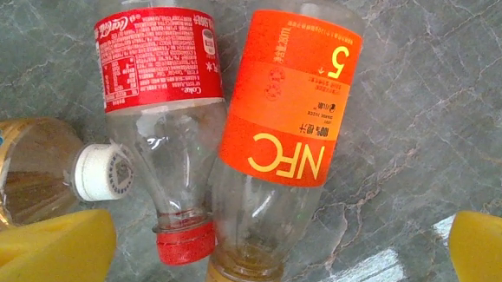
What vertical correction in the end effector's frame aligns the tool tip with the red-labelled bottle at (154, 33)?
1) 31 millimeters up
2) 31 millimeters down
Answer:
1)
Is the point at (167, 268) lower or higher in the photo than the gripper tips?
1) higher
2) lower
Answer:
2)
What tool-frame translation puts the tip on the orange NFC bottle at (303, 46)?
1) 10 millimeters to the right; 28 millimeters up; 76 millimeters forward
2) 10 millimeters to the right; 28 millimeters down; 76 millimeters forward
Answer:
1)
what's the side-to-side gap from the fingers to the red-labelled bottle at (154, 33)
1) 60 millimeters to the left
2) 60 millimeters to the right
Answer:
1)
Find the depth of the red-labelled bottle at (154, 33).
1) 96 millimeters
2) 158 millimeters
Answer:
2)
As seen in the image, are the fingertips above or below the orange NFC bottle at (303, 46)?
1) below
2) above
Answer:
1)
